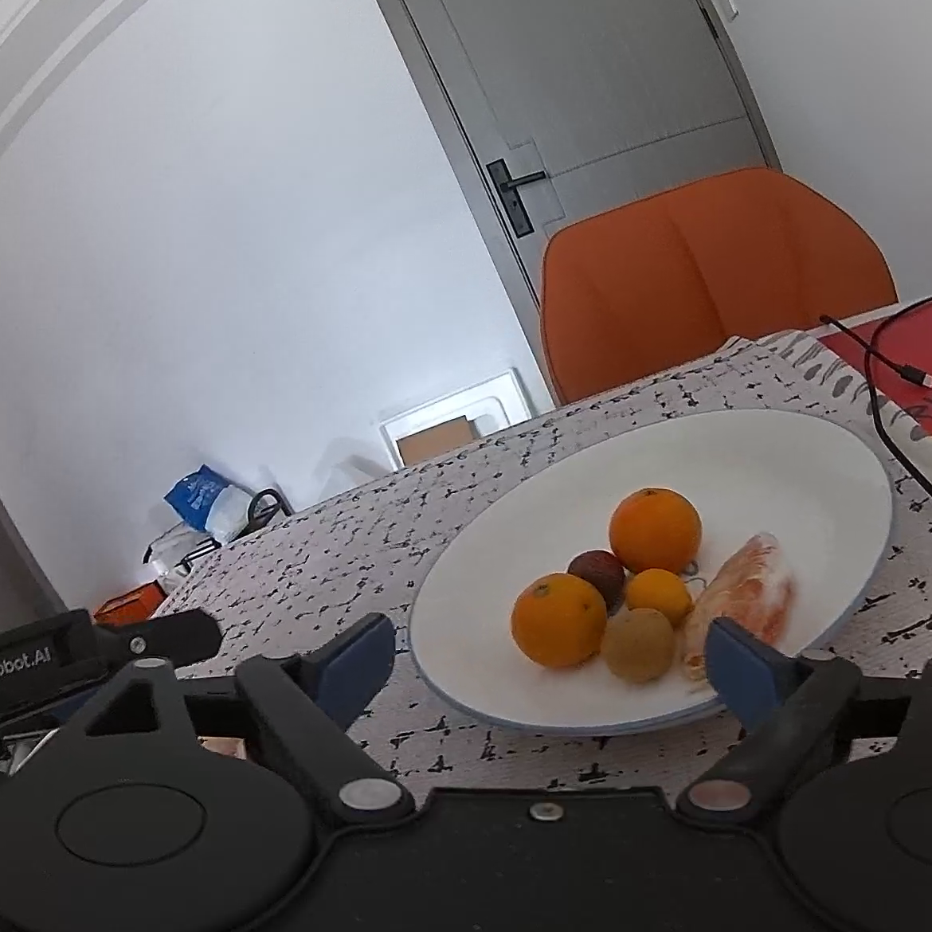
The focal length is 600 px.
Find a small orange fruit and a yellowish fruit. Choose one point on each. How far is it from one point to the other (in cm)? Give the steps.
Small orange fruit: at (558, 615), depth ≈ 21.9 cm
Yellowish fruit: at (655, 589), depth ≈ 22.0 cm
Offset across the image ≈ 3.8 cm
Depth offset = 22.0 − 21.9 = 0.1 cm
Straight-line distance = √(offset across the image² + depth offset²) = √(3.8² + 0.1²) = 3.8 cm
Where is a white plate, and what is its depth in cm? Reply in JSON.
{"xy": [797, 478], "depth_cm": 25.0}
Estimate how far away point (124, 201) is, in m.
1.518
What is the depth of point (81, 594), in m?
2.226
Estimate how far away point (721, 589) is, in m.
0.206
